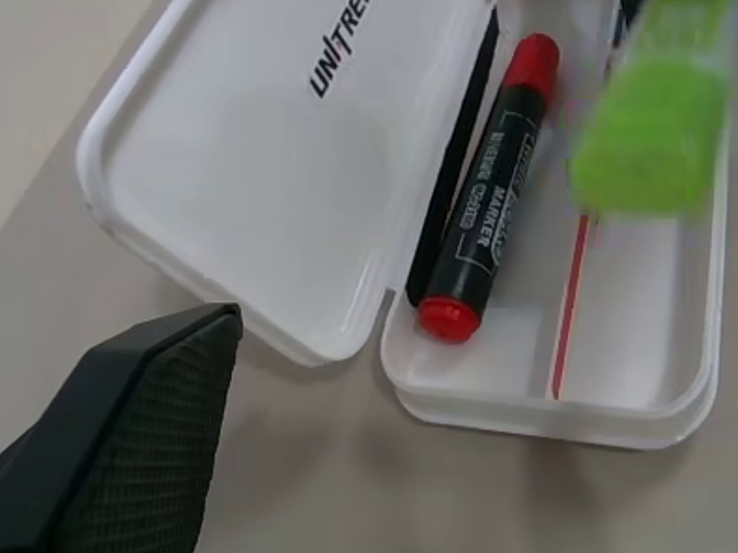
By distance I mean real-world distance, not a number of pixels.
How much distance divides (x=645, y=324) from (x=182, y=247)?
0.420ft

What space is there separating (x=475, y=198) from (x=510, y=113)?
0.039 meters

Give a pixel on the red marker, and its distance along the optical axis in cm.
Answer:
[488,195], 23.7 cm

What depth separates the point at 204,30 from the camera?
0.195m

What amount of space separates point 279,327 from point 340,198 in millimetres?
47

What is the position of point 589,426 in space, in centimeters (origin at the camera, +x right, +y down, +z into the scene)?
(5.7, 3.9, 18.8)

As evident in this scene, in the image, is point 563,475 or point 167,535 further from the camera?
point 563,475

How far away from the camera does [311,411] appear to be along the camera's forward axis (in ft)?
0.760

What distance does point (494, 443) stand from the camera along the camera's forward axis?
204 mm

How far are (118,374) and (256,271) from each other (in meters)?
0.136

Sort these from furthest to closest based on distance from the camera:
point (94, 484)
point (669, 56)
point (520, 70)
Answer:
point (520, 70) > point (669, 56) > point (94, 484)

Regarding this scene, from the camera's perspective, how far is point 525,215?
24.7cm

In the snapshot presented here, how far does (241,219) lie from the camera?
206mm

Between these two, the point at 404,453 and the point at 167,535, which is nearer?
the point at 167,535

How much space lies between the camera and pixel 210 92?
19.7 centimetres

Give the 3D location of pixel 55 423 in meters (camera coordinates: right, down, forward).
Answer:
(-0.028, 0.013, 0.069)

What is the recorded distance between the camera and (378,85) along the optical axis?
249 millimetres

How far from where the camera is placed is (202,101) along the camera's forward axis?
19.6cm
